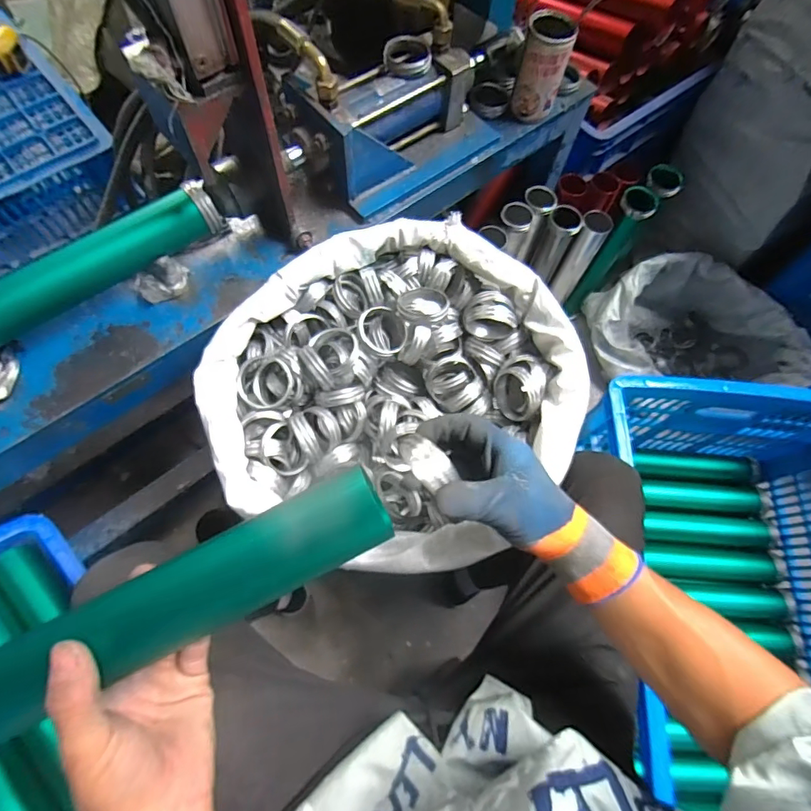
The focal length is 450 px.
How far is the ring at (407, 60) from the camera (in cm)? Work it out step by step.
Endpoints: (382, 58), (432, 58)
Real span ~ 6.2 cm
Span in pixels = 432 - 382 = 50 px
Distance = focal length * real span / span in pixels = 450 * 6.2 / 50 = 55.8 cm
